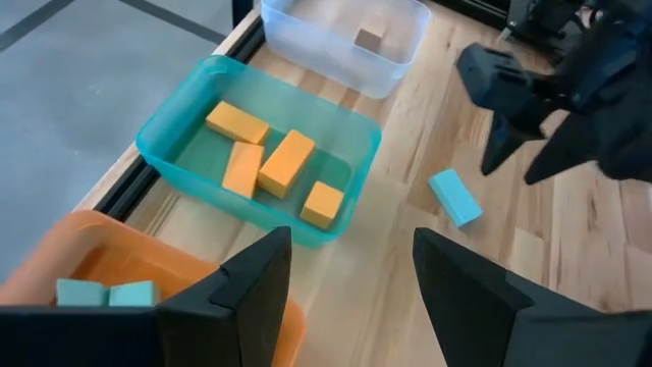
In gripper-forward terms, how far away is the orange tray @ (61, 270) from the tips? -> The orange tray @ (61, 270): 4.3 inches.
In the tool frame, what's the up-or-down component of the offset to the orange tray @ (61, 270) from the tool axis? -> Move 3.4 inches down.
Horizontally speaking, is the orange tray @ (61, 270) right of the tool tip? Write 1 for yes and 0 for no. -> 0
